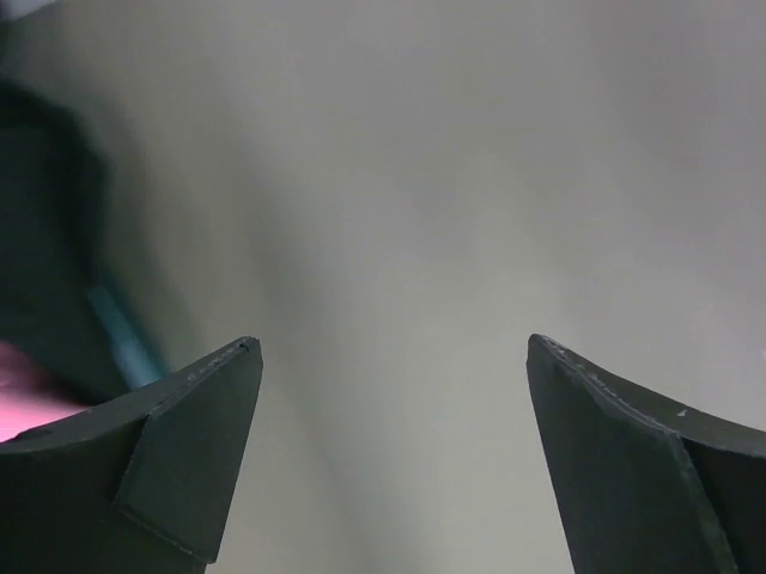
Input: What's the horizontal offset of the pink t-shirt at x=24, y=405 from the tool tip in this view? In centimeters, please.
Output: Just about 22.6 centimeters left.
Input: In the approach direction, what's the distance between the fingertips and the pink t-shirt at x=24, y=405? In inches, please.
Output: Looks like 1.7 inches.
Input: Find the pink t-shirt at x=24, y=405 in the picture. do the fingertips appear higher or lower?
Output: The fingertips are higher in the picture.
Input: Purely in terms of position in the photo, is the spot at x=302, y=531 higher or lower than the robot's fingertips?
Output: In the photo, the spot at x=302, y=531 appears lower than the robot's fingertips.
